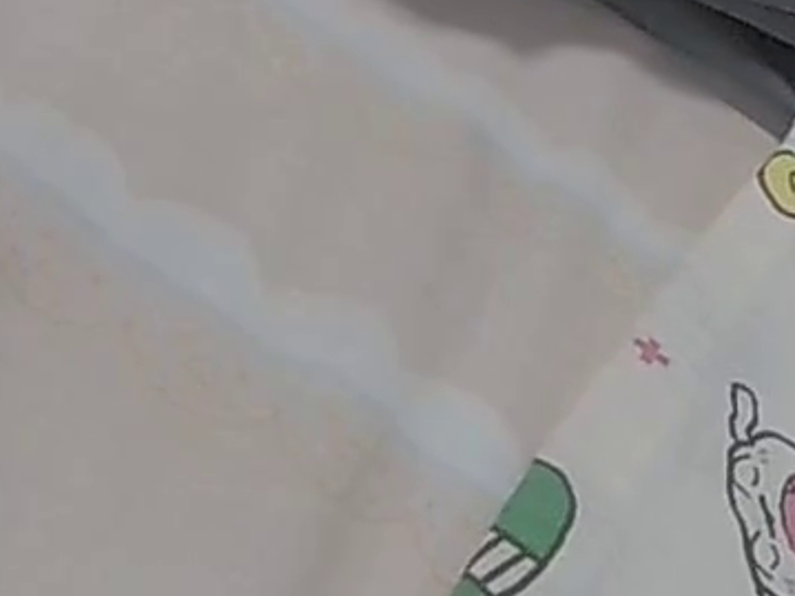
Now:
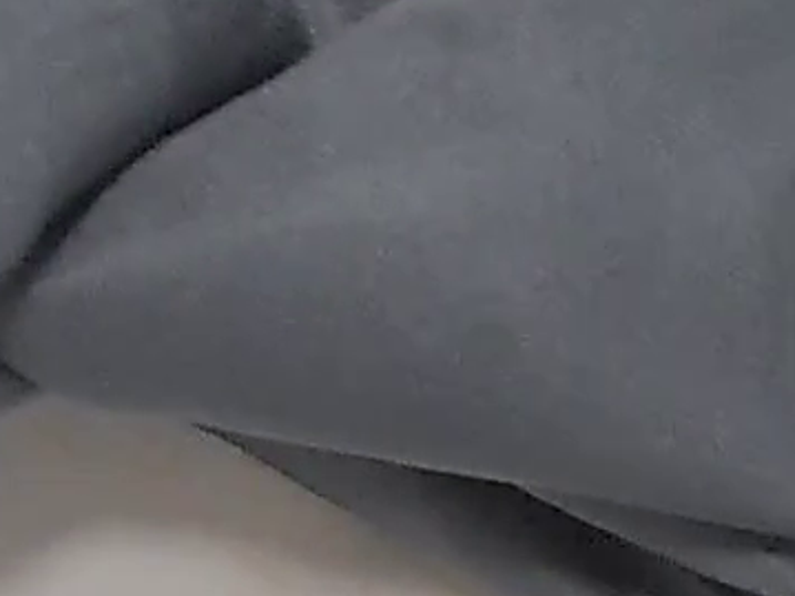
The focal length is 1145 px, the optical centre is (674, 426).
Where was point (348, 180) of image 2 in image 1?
out of view
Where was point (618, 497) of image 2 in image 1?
out of view
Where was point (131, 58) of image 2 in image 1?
out of view
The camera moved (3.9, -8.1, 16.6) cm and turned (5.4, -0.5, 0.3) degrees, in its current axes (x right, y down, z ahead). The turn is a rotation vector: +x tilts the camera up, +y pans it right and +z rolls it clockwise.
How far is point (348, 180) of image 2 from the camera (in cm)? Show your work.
In image 1: out of view, so can't triangulate
Depth by eye: about 9.5 cm
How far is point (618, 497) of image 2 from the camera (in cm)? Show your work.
In image 1: out of view, so can't triangulate
Depth by eye: about 10.9 cm
